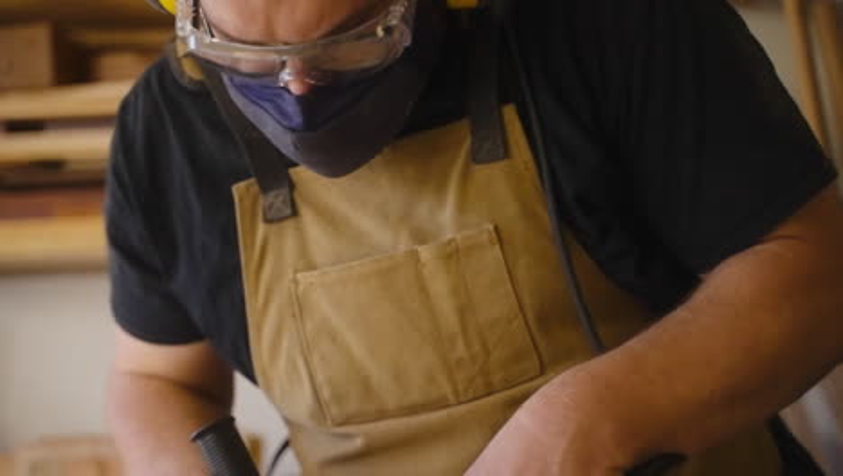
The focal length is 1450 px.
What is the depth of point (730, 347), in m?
1.076
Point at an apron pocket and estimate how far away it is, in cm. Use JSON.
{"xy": [413, 330], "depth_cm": 120.5}
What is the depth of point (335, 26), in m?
1.103
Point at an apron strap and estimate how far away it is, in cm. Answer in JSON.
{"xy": [256, 154], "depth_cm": 126.0}
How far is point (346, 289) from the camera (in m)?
1.219
